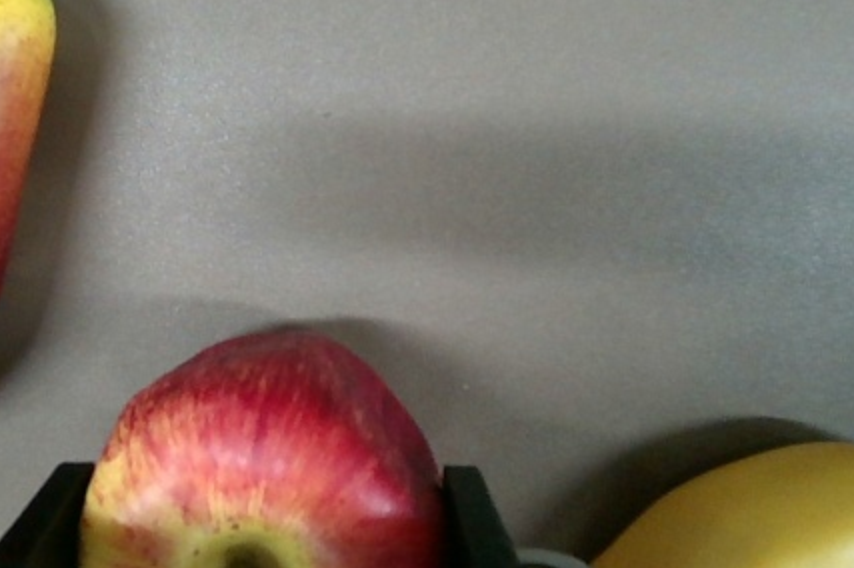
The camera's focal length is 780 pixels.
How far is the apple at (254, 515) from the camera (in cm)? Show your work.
True size: about 6.2 cm
Opposite edges: (85, 515), (443, 515)
Size in pixels = 443 - 85 = 358 px
Distance from the camera = focal length * true size / size in pixels = 780 * 6.2 / 358 = 13.5 cm
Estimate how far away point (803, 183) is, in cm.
17.3
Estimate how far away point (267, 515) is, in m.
0.126
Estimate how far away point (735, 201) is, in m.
0.175
